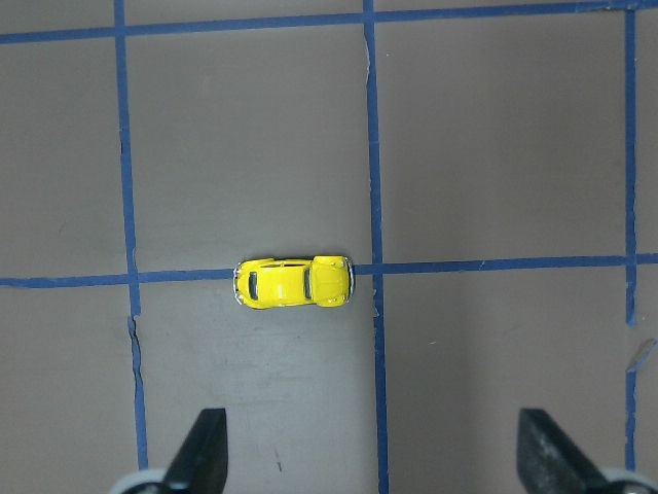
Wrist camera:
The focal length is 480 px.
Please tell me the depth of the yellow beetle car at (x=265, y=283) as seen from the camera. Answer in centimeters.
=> 43.7
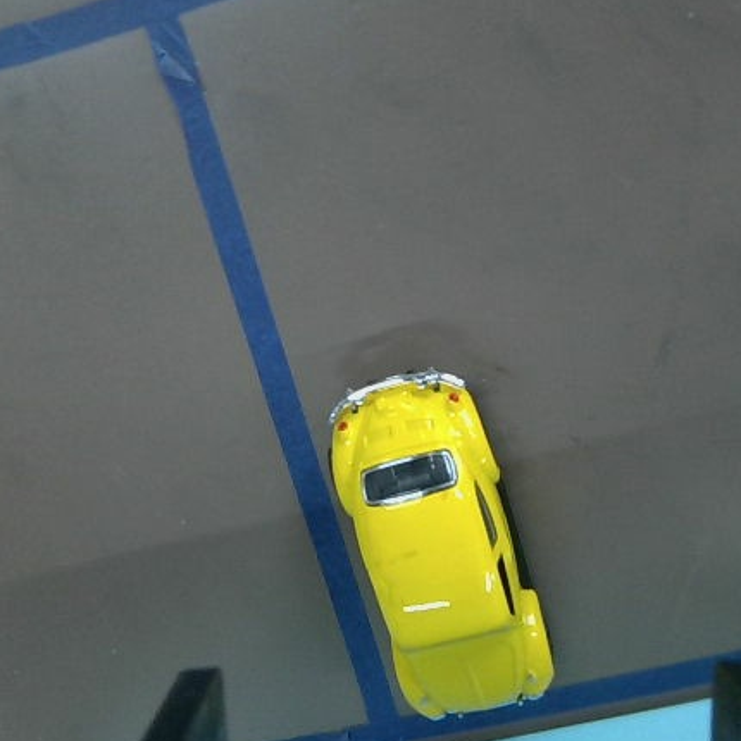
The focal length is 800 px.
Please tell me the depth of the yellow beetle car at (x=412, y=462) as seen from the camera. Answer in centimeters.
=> 21.1
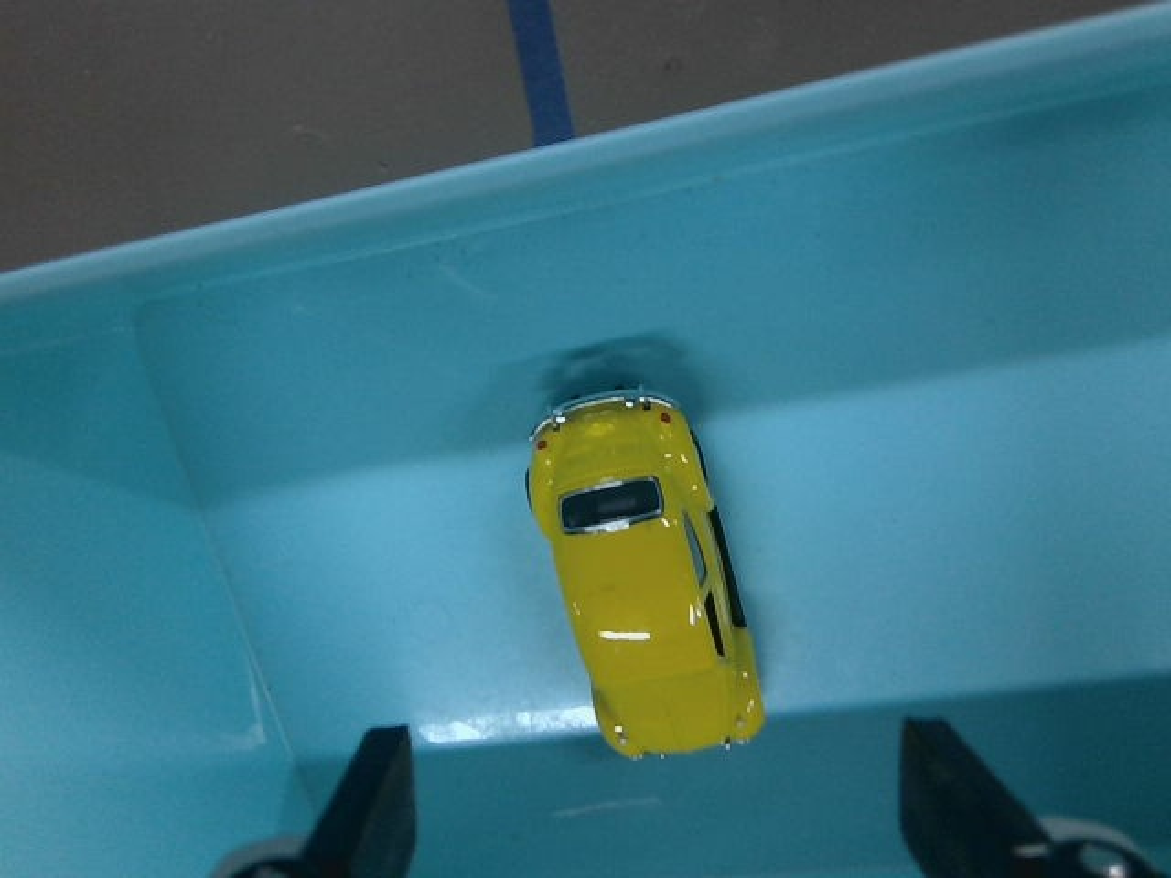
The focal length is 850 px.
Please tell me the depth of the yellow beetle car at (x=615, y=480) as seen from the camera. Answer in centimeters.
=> 20.5
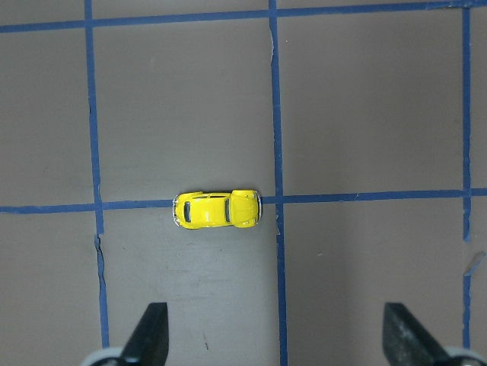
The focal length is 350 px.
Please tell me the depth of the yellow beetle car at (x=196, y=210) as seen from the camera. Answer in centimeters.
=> 43.9
